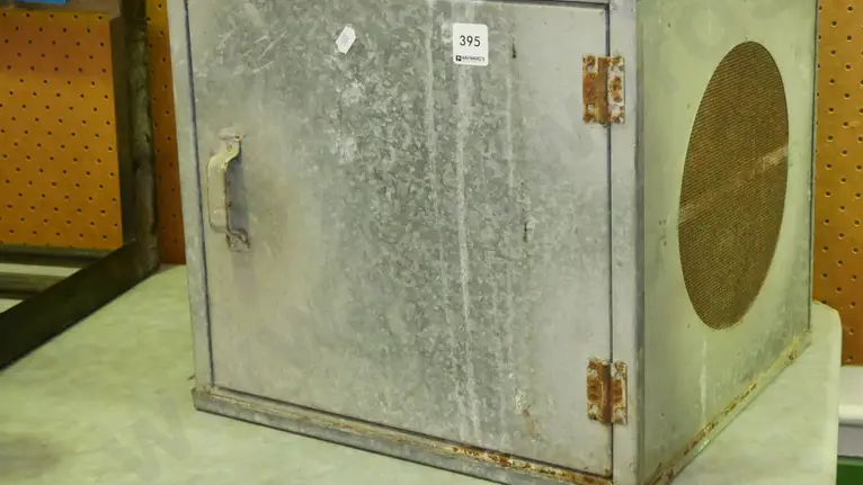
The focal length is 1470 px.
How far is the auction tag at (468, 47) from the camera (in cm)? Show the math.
Edges: (470, 23), (470, 66)
Real size ~ 2.6 cm
Apparent size = 66 - 23 = 43 px
Distance = focal length * real size / apparent size = 1470 * 2.6 / 43 = 88.9 cm
